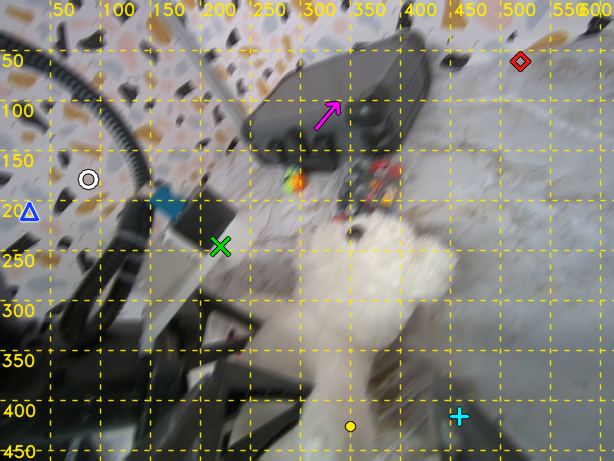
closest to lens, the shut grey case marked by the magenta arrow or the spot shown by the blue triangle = The shut grey case marked by the magenta arrow.
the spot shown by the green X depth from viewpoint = 16.7 cm.
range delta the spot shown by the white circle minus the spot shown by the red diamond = 24.3 cm.
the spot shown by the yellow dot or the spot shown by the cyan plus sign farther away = The spot shown by the yellow dot.
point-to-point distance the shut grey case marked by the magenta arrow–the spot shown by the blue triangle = 64.3 cm.
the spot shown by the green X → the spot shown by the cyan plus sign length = 13.8 cm.
